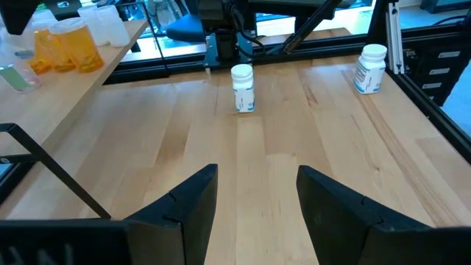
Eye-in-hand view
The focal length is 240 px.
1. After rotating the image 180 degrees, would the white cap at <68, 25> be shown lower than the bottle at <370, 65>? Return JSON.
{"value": "yes"}
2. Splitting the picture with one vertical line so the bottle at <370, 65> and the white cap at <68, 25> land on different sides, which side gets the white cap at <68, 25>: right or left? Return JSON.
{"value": "left"}
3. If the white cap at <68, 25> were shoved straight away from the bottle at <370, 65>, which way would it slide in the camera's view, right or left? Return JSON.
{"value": "left"}
